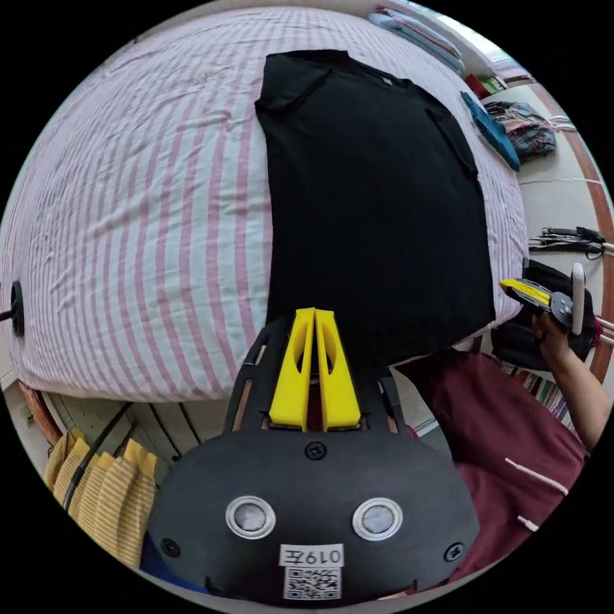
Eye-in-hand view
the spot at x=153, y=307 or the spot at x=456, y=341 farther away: spot at x=456, y=341
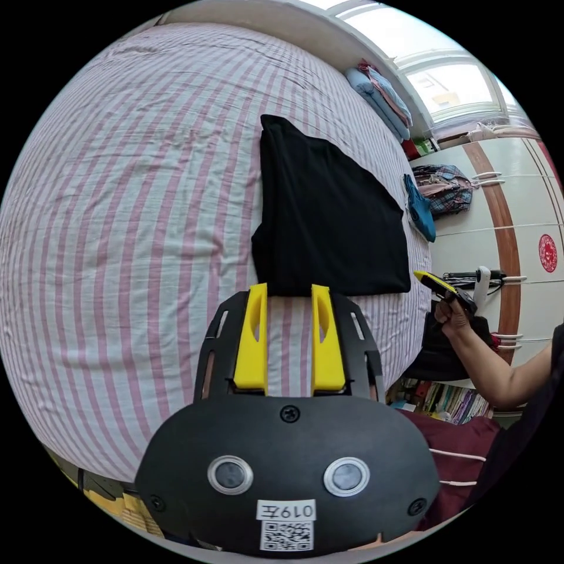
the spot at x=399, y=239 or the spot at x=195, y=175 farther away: spot at x=399, y=239
